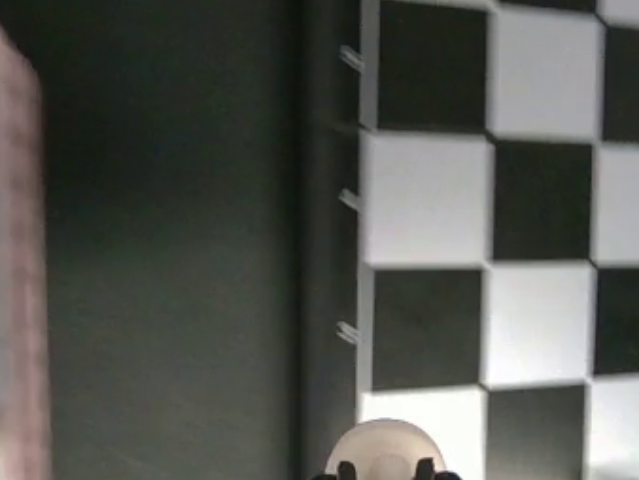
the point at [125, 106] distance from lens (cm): 17.7
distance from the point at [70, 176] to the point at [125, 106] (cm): 2.0
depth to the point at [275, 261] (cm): 18.7
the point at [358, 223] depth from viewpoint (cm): 17.6
